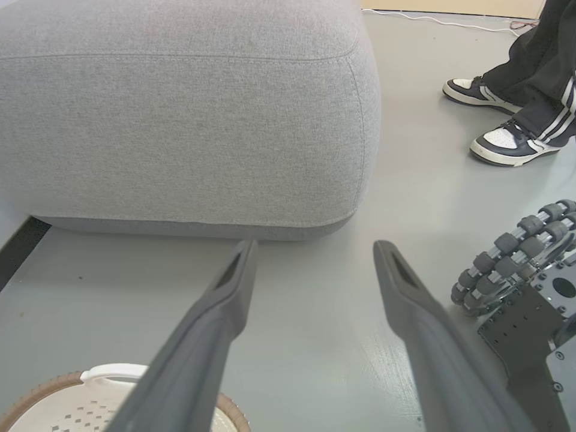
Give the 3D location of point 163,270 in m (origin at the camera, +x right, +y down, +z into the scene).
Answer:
(-0.204, 0.091, 0.513)

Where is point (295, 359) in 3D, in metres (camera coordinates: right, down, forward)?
(0.010, 0.192, 0.399)

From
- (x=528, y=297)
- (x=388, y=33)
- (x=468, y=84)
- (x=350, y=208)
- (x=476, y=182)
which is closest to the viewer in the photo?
(x=528, y=297)

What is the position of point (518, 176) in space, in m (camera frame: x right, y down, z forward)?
(0.543, -0.094, 0.633)

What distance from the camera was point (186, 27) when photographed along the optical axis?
294mm

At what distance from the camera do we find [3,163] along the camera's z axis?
0.38 meters

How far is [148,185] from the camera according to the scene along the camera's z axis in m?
0.38

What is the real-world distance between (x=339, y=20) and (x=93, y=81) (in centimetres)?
26.8

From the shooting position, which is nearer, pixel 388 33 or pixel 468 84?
pixel 468 84

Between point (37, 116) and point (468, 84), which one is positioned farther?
point (468, 84)

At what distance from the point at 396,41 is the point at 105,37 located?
52.54 inches

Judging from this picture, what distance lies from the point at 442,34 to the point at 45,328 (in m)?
1.79

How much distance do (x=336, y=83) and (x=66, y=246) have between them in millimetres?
554

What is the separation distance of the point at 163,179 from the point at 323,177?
7.49 inches

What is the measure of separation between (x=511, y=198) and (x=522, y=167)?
142 mm

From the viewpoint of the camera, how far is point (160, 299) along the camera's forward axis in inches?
18.75

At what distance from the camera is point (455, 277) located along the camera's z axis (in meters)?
0.46

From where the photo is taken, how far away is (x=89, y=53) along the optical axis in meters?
0.30

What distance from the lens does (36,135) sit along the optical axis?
347 mm

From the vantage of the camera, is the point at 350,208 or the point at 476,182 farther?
the point at 476,182

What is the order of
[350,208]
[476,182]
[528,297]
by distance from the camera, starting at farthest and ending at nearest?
[476,182]
[350,208]
[528,297]

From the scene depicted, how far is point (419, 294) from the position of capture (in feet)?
0.24

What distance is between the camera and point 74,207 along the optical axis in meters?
0.43
